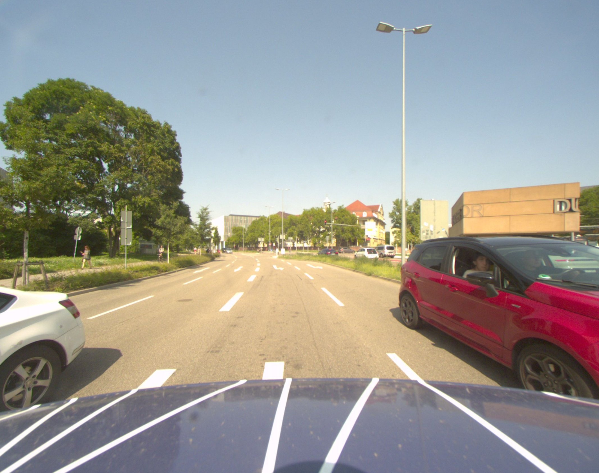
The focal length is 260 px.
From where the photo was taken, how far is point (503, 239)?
3091 cm

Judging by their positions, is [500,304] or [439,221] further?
[439,221]

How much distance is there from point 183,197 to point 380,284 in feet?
91.0

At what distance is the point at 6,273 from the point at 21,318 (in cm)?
1514

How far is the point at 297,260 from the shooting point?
31.0m

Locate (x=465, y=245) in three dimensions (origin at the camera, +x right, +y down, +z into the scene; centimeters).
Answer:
(2029, 125, 3251)

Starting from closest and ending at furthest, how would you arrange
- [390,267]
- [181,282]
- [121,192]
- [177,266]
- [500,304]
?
[500,304], [181,282], [390,267], [177,266], [121,192]

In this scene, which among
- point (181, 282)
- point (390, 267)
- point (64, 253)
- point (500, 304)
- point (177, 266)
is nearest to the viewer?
point (500, 304)

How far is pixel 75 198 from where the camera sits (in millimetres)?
25145

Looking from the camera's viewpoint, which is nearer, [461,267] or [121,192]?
[461,267]

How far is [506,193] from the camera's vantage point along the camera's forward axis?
2811cm

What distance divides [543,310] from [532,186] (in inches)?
1308

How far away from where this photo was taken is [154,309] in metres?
7.18

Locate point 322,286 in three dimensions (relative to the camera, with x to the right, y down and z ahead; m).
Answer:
(0.91, 2.13, 10.89)

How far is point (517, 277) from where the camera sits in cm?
370

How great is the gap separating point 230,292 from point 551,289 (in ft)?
29.3

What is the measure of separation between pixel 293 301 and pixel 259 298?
142 cm

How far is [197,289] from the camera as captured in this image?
35.1 feet

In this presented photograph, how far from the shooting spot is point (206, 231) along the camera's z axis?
31.0 meters

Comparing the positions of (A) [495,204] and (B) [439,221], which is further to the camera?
(A) [495,204]

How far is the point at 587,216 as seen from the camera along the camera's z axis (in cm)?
8342

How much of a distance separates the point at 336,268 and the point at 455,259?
15304mm

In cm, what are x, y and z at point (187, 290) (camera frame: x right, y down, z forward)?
(-475, 230, 1051)
